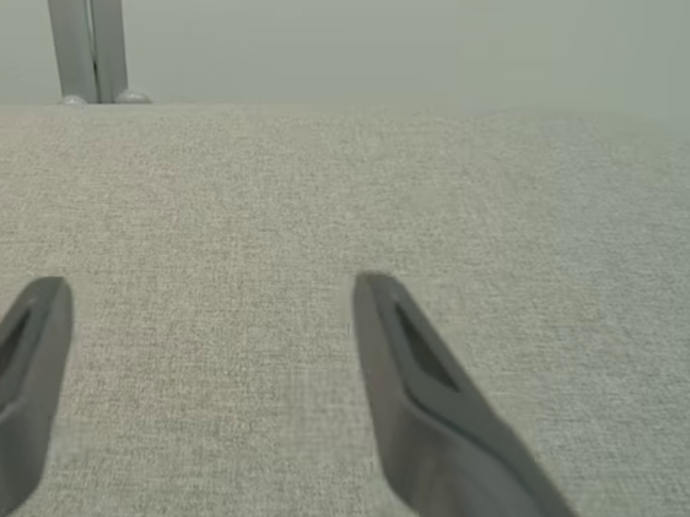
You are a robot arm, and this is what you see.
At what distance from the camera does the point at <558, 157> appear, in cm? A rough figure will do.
37
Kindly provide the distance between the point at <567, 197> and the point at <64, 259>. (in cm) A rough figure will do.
22
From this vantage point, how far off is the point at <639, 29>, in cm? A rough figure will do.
72
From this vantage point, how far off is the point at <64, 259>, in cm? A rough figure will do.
25
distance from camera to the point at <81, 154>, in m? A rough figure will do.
0.32
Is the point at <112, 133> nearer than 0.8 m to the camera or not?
Yep
